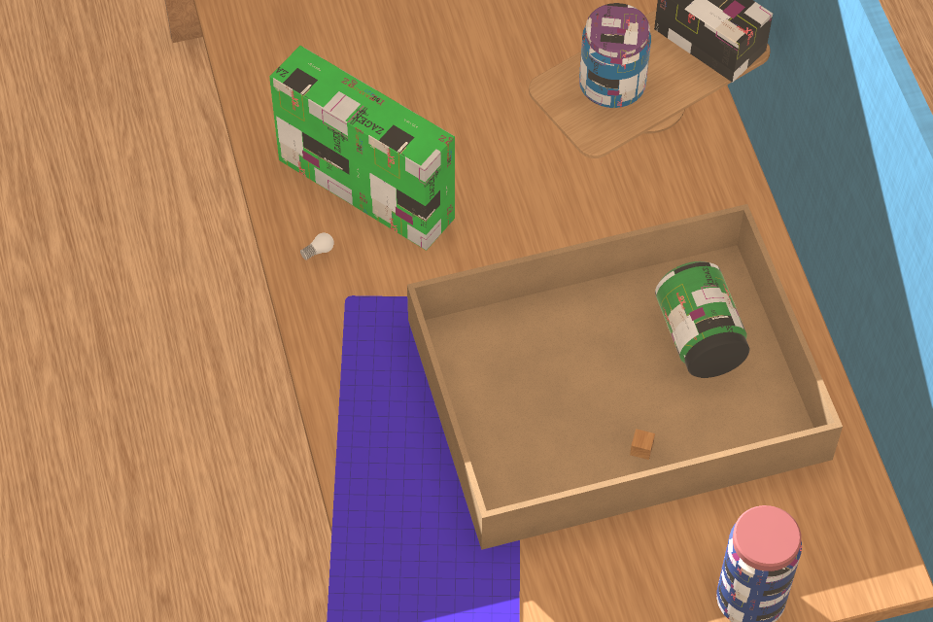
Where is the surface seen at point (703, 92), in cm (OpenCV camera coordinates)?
(27.9, -25.7, 263.1)

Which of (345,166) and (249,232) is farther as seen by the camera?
(249,232)

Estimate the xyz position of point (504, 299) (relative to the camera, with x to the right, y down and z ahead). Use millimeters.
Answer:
(44, -13, 2547)

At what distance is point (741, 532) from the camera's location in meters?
2.232

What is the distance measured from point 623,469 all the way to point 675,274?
0.746ft

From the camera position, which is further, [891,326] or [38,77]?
[38,77]

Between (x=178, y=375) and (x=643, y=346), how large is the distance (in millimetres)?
916

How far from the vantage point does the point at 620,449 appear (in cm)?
244.7

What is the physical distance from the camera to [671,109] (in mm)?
2618

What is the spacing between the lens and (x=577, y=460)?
2440mm

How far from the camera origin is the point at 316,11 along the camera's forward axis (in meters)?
2.782

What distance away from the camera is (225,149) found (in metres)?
3.410

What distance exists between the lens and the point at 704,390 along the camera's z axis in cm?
248.8

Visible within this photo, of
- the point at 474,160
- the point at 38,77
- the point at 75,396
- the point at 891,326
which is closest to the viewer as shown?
the point at 891,326

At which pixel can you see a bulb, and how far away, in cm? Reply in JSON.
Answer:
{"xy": [318, 246], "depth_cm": 257.3}

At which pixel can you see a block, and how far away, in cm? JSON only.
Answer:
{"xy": [642, 444], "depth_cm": 242.6}

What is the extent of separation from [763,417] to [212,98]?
1306 millimetres

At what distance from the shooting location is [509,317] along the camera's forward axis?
8.325ft

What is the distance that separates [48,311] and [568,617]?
119.9 centimetres
